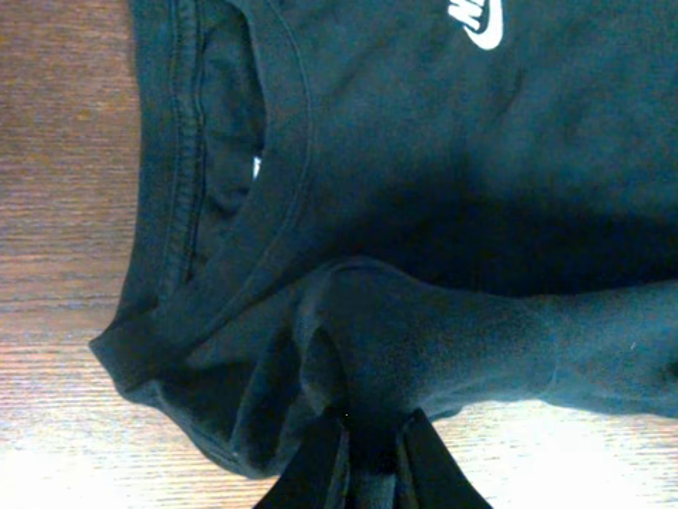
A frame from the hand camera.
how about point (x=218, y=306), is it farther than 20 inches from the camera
no
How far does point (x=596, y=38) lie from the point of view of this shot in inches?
7.4
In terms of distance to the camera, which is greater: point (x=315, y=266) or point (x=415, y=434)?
point (x=315, y=266)
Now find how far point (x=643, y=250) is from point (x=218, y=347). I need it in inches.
7.2
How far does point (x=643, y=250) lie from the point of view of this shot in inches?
7.4
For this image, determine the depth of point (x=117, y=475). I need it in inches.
7.5
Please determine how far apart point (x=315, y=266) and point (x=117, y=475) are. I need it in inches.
4.6
